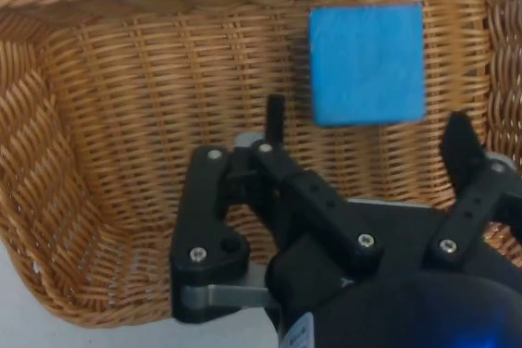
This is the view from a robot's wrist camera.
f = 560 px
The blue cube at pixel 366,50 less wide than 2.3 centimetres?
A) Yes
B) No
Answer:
B
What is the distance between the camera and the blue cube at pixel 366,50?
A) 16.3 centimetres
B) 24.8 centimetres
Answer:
B
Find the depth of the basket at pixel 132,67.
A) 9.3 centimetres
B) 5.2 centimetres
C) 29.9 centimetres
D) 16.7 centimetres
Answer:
C
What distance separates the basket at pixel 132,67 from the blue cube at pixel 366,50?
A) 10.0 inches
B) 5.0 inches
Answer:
B
